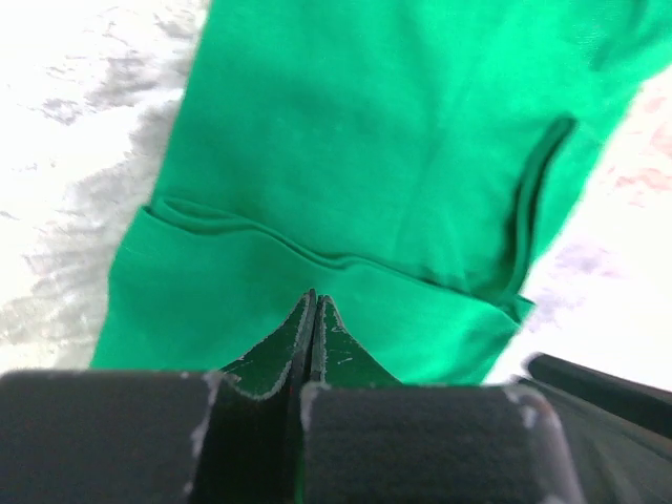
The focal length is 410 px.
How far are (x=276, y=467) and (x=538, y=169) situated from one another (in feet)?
0.72

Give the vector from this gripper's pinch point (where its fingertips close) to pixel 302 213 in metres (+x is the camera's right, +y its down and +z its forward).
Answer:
(-0.007, -0.034, 0.018)

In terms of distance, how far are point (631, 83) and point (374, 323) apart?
204 mm

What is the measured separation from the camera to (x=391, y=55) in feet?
0.50

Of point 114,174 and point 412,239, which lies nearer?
point 114,174

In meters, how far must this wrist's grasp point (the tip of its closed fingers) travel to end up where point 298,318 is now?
0.03

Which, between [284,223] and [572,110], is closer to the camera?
[284,223]

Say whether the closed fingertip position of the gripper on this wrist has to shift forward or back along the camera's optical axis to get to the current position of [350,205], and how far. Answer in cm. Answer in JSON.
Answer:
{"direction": "forward", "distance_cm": 2.6}

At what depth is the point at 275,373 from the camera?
79 millimetres

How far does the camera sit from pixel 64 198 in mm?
126

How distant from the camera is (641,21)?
0.22m

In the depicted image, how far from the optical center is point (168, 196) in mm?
140

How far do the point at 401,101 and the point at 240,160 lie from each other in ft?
0.23

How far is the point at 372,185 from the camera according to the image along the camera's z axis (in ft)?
0.58

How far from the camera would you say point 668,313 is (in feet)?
1.52

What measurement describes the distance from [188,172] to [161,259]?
0.106 feet

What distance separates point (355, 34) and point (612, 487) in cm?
19.7

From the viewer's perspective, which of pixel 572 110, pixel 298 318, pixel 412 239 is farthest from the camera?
pixel 572 110

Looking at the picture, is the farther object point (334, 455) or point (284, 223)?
point (284, 223)

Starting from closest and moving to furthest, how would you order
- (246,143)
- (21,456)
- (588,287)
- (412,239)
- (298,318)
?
1. (21,456)
2. (298,318)
3. (246,143)
4. (412,239)
5. (588,287)

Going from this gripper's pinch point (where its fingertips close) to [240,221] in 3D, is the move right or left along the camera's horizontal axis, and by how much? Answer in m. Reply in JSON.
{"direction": "left", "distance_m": 0.029}

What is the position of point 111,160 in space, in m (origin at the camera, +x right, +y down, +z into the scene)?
(-0.070, -0.030, 0.128)

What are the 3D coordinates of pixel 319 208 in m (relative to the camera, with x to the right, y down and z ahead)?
(-0.006, -0.019, 0.170)

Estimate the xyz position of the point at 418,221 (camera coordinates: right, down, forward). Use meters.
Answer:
(0.040, -0.016, 0.197)

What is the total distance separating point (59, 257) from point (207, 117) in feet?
0.22

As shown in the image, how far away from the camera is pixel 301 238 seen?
0.563 ft

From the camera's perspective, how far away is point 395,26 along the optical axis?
5.88 inches
